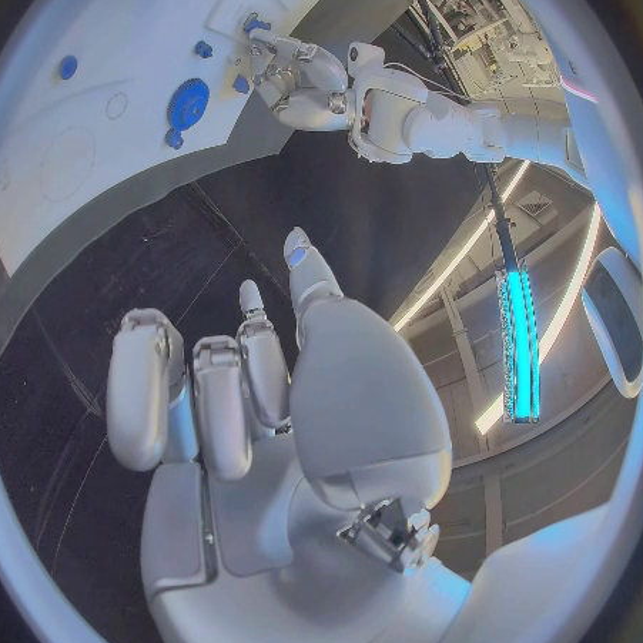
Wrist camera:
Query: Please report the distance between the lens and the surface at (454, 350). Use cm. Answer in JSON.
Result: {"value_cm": 234.3}
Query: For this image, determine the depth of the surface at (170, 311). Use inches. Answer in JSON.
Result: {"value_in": 23.2}
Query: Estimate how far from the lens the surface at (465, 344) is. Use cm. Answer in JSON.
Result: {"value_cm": 200.3}
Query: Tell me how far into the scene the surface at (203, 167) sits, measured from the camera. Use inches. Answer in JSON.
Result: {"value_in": 11.5}
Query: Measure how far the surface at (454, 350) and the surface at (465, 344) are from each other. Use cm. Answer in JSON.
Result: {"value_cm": 36.3}
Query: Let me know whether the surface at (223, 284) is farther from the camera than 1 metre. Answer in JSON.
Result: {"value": false}
